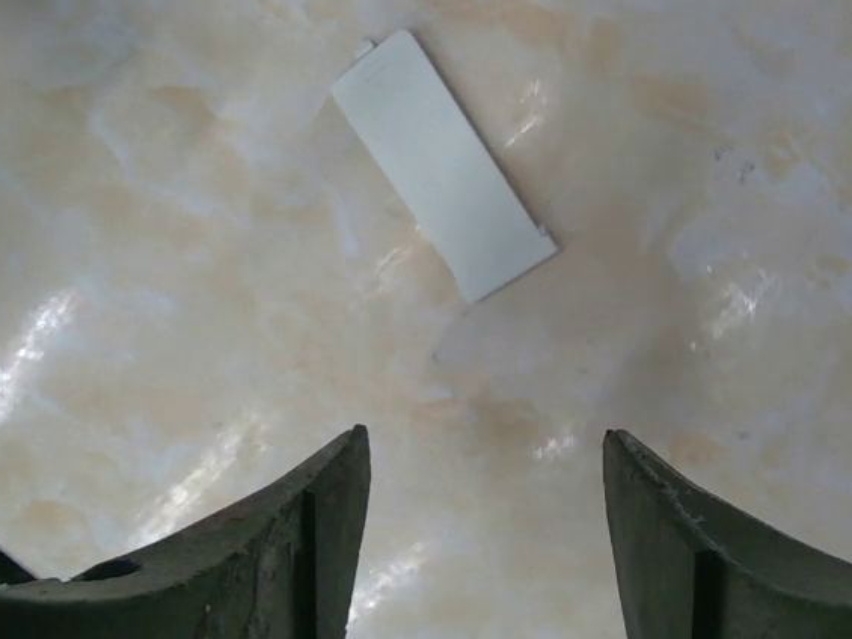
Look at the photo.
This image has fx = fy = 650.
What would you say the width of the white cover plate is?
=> 0.024 metres
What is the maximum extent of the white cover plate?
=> 0.063 metres
